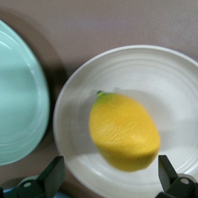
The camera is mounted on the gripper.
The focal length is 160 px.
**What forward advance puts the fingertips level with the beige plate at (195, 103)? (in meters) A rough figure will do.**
0.02 meters.

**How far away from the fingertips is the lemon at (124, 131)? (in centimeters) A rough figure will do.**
4 centimeters.

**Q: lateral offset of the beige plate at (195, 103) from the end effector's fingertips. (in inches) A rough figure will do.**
4 inches right.

